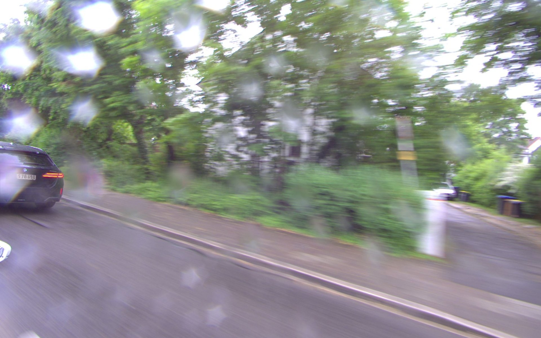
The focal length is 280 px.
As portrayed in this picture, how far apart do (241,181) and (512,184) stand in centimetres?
1654

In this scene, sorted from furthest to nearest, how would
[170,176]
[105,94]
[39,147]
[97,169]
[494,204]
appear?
[494,204], [39,147], [170,176], [97,169], [105,94]

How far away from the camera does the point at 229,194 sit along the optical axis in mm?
8969

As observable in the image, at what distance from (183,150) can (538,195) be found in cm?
1806

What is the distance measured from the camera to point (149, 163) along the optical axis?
48.7 feet

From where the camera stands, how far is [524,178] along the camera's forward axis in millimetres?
14206

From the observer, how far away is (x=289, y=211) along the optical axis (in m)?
8.65

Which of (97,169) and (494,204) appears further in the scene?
(494,204)

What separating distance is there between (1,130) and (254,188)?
2313 cm

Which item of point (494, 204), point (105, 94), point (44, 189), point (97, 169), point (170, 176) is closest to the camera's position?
point (44, 189)

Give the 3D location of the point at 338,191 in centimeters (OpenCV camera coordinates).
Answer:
(159, 33, 659)

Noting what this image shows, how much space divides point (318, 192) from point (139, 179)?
8.44m

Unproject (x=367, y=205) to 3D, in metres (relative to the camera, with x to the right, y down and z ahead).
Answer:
(2.18, 0.64, 6.36)

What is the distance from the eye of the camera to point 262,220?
25.9 feet

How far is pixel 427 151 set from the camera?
820 cm

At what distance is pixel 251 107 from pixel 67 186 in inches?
189

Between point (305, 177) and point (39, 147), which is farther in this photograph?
point (39, 147)

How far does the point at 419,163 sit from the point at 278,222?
192 inches

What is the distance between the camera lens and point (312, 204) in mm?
6964

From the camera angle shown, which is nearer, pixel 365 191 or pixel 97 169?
pixel 365 191

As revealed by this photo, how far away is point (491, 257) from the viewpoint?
23.2ft

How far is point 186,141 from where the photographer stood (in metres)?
9.04

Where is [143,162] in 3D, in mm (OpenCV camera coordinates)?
(-6692, -732, 14519)
